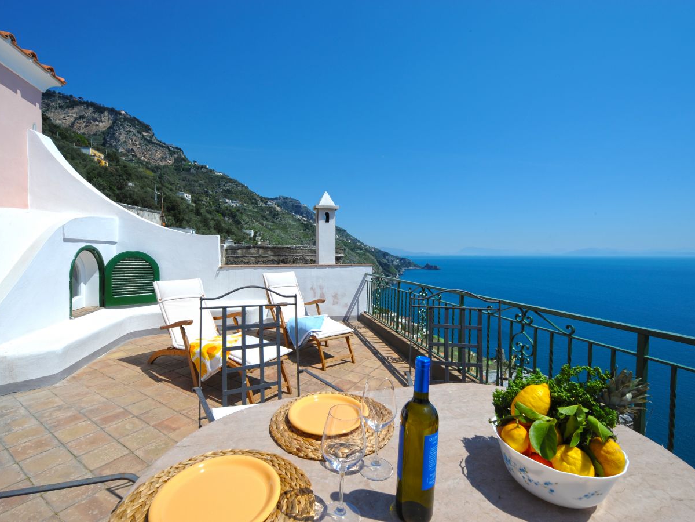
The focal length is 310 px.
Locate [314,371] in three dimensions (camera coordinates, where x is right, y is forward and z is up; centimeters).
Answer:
(-39, 375, -133)

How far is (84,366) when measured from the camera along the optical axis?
3.73m

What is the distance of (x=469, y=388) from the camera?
60.1 inches

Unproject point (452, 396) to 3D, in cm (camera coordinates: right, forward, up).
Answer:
(49, 143, -63)

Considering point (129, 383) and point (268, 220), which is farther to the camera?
point (268, 220)

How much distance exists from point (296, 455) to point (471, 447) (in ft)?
1.90

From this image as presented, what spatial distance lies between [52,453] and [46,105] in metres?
57.1

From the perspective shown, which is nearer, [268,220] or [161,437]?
[161,437]

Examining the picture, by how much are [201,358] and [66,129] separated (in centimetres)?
4651

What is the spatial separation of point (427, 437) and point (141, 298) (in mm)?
5865

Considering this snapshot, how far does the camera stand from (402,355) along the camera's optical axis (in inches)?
172

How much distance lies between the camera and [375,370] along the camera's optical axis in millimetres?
3796

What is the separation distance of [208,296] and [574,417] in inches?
230

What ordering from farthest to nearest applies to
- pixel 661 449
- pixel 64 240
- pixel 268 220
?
pixel 268 220 → pixel 64 240 → pixel 661 449

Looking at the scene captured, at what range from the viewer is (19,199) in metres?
4.86

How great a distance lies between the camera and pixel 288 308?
5.21m

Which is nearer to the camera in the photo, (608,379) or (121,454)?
(608,379)

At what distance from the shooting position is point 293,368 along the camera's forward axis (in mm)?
3875

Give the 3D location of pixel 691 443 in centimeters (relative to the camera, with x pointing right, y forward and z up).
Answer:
(1474, 1305, -782)

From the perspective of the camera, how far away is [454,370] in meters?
3.32

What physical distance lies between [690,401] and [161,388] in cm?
2769

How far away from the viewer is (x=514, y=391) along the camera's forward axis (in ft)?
2.93

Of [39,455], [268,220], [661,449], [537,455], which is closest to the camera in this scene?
[537,455]
